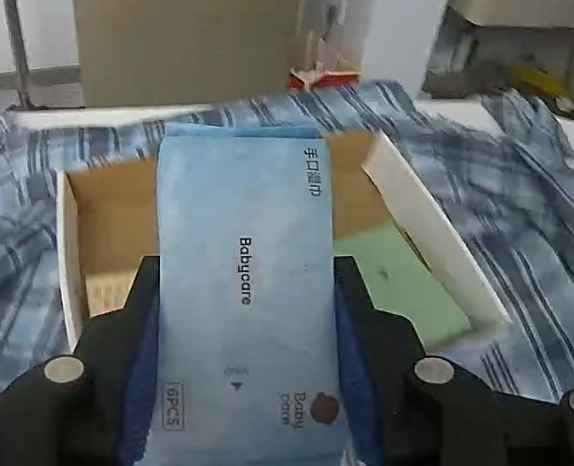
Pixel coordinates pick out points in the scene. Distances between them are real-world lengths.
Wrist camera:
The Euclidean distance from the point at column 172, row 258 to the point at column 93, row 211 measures 26.1 cm.
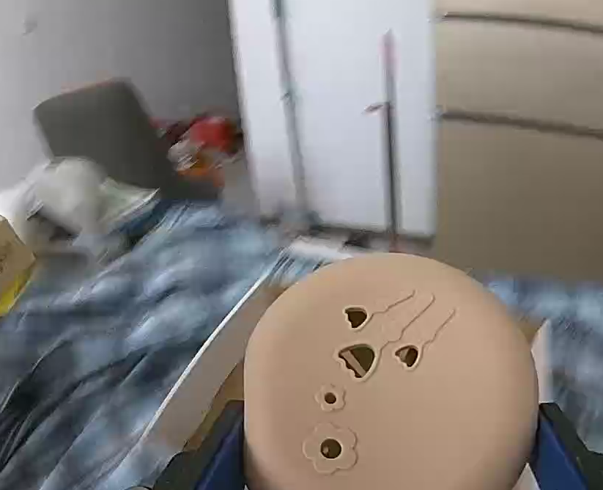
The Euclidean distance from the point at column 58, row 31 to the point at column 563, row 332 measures 288.1 cm.
